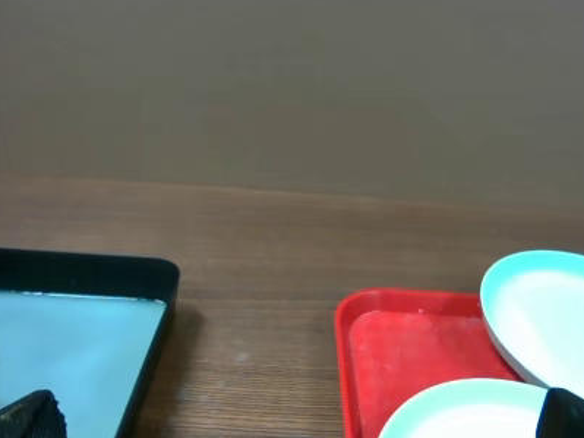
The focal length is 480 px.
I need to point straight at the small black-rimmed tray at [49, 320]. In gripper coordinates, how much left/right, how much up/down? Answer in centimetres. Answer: 19.5 left and 13.8 down
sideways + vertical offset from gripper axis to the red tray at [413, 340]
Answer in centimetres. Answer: 8.8 right and 16.0 down
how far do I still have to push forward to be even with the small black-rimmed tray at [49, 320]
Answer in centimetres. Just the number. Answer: 23.1
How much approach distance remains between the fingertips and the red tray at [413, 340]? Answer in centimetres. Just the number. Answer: 23.6
